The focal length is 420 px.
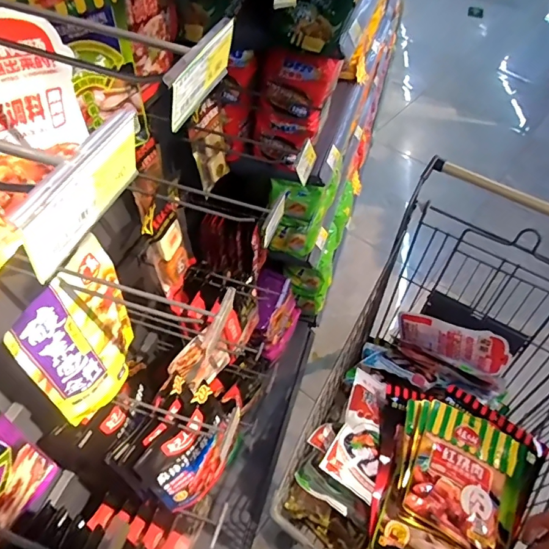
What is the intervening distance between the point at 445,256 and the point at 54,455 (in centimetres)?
94.8

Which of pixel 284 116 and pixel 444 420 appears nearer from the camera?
pixel 444 420

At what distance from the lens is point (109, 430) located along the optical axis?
78.8 centimetres

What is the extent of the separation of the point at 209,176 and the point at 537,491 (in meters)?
0.89

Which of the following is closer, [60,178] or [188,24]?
[60,178]

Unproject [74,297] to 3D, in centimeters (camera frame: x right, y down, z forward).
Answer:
(-26.7, 2.9, 58.1)

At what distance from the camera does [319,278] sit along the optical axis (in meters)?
1.38

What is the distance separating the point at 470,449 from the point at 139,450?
0.57 meters

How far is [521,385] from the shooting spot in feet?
3.30

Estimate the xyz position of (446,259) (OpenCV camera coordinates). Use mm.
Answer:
(397, -35, 964)

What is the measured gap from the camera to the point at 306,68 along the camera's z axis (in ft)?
2.80

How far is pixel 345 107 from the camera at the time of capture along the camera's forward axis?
1300 millimetres

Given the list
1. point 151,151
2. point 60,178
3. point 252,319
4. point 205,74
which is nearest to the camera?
point 60,178

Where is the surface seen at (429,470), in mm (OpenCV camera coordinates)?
(262, 329, 727)

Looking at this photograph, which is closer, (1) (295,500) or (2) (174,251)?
(2) (174,251)

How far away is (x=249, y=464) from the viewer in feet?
4.10

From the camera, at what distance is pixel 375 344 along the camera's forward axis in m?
1.16

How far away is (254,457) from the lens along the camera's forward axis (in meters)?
1.27

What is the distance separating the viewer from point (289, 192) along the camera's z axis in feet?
3.66

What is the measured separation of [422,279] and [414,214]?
17.2 cm

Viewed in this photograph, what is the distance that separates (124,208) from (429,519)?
0.80 m

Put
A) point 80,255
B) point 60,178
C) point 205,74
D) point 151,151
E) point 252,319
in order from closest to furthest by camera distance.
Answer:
point 60,178 → point 205,74 → point 80,255 → point 151,151 → point 252,319

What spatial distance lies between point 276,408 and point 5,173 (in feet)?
3.53
